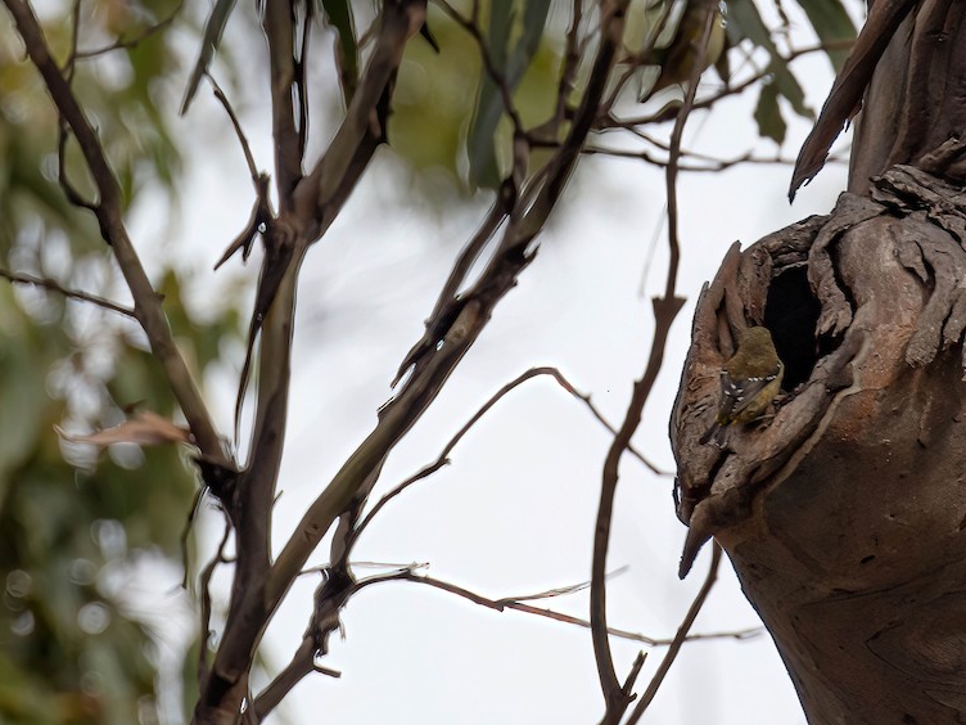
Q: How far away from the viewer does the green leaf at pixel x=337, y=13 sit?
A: 1.61 meters
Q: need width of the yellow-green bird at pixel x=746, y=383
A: 0.04 meters
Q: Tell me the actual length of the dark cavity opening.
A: 0.08 meters
